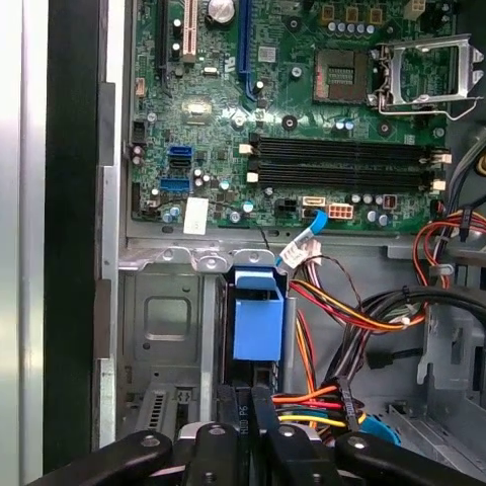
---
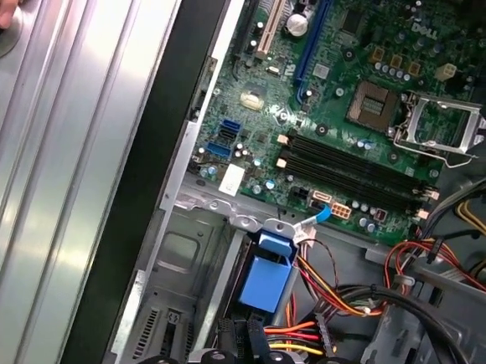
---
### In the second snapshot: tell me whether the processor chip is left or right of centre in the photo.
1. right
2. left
1

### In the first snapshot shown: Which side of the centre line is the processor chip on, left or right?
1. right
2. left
1

